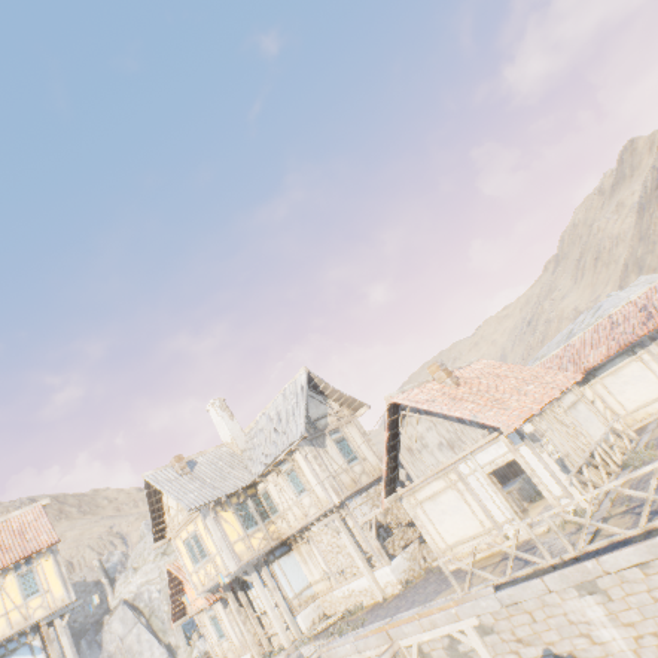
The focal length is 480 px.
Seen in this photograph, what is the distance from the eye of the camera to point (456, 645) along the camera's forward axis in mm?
13630

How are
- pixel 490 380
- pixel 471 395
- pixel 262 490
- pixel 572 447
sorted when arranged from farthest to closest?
pixel 262 490
pixel 490 380
pixel 471 395
pixel 572 447

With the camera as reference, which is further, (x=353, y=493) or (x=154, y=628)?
(x=154, y=628)

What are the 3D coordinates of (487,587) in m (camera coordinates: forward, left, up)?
(12.90, -4.05, -6.79)

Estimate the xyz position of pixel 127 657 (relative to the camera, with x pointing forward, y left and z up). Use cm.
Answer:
(5004, 2253, -3641)

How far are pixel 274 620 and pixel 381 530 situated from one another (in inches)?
242

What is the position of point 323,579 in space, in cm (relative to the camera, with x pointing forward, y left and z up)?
(2197, 38, -1165)

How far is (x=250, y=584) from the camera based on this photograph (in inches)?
906

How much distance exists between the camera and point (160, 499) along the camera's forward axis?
2307cm

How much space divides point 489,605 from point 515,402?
21.6ft

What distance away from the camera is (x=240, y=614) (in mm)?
22336

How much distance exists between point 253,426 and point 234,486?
409 centimetres

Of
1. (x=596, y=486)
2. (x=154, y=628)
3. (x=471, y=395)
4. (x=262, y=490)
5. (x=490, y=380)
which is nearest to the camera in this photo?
(x=596, y=486)

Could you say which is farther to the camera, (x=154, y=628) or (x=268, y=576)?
(x=154, y=628)

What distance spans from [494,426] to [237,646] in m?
18.8

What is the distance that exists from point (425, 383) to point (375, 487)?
246 inches

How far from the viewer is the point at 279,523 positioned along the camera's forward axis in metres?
22.6

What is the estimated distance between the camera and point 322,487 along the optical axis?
20387mm

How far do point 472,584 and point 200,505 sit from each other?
11.7 metres

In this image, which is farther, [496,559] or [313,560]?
[313,560]

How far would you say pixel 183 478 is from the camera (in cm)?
2257

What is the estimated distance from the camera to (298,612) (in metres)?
21.3

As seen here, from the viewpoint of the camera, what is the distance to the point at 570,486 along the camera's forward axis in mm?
14589
